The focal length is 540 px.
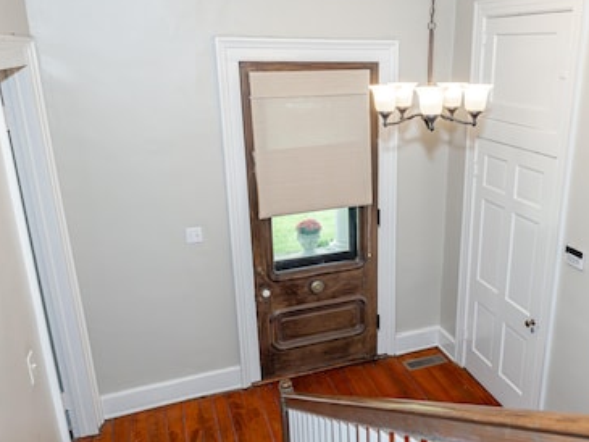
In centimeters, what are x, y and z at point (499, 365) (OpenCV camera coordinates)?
(136, 96, 340)

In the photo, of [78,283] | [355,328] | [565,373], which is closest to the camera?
[565,373]

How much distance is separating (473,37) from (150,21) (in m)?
1.89

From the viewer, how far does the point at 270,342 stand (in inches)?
153

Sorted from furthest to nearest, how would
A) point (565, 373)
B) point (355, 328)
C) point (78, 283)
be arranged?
point (355, 328), point (78, 283), point (565, 373)

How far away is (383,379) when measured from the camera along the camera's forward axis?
388 cm

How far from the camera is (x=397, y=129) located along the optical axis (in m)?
3.62

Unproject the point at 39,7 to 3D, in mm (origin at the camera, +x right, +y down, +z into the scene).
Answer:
(-1262, -1081, 2943)

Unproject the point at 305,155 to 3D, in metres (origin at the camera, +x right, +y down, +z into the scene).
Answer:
(0.09, -0.42, 3.48)

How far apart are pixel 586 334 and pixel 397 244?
62.1 inches

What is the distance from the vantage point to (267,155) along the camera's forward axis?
343cm

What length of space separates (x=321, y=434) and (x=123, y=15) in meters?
2.38

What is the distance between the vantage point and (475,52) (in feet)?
10.6

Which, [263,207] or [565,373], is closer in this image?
[565,373]

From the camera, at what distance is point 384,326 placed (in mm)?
4078

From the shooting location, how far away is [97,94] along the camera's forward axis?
3.13 metres

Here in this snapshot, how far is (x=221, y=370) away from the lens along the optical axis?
382cm

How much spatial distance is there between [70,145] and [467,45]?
7.96ft

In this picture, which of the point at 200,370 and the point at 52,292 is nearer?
the point at 52,292

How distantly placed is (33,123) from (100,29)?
0.61 metres

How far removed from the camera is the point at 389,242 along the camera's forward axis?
386cm

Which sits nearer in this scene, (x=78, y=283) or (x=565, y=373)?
(x=565, y=373)

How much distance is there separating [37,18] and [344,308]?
2.57 meters
